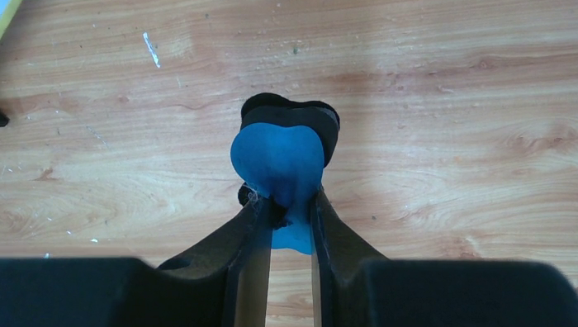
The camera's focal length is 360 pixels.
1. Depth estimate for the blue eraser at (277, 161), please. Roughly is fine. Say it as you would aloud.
twelve centimetres
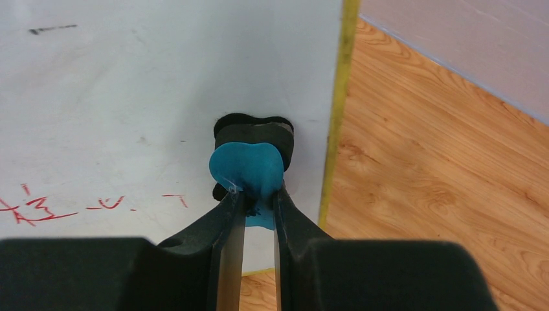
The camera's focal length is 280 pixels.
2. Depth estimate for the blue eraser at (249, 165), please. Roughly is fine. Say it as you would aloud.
twelve centimetres
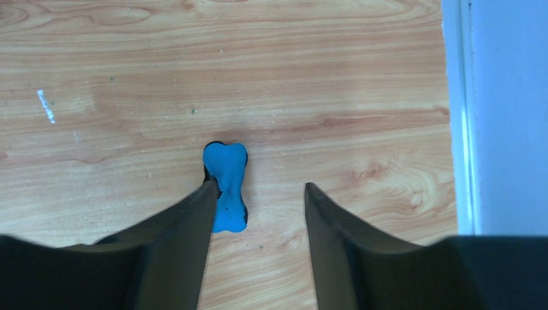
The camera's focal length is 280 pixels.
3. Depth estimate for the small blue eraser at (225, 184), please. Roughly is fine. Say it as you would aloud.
twenty-two centimetres
